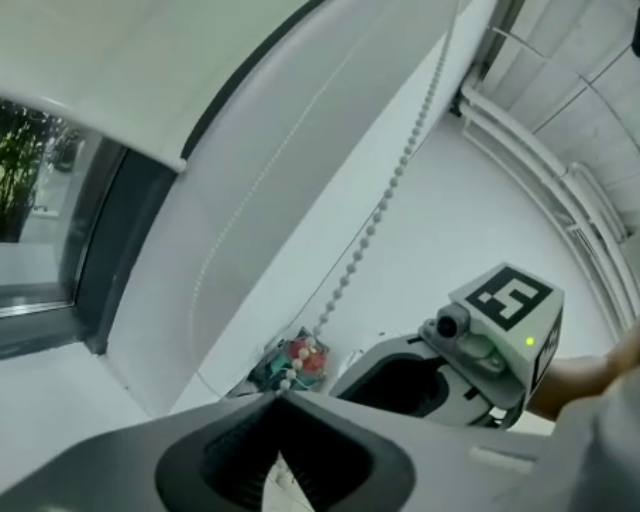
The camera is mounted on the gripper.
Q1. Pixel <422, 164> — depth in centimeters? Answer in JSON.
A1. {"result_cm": 177.2}

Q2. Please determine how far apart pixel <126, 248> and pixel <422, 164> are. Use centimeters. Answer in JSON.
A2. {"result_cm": 207.0}

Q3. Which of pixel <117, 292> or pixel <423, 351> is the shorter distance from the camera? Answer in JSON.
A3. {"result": "pixel <423, 351>"}

